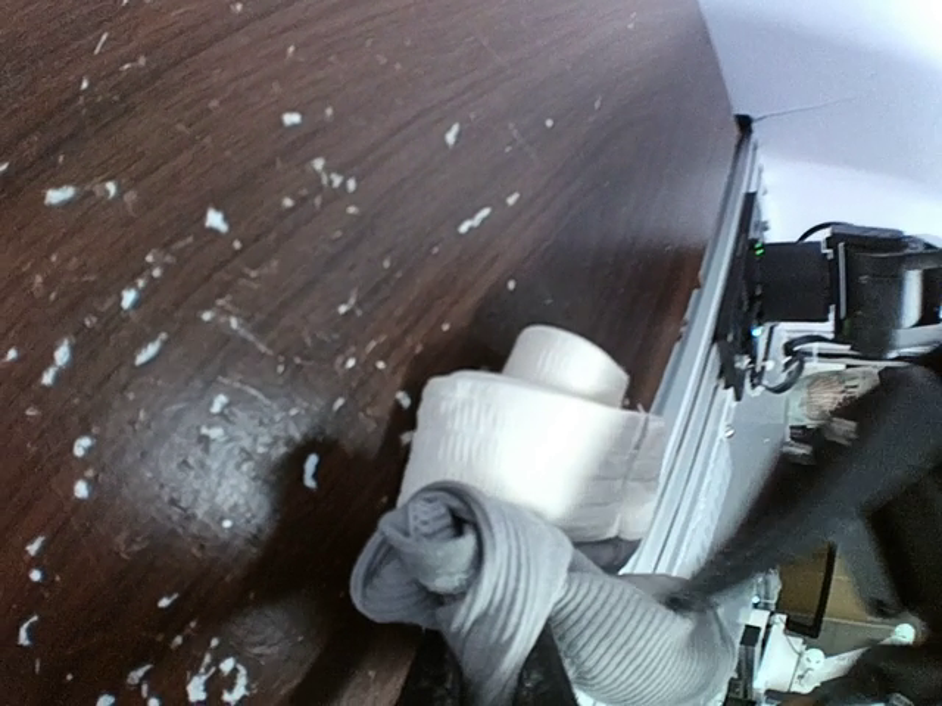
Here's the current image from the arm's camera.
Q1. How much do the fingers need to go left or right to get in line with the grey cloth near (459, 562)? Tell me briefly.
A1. About 0.4 cm left, I think.

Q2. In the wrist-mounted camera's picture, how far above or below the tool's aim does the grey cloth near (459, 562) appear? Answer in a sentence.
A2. That's 3.1 cm up, gripper frame.

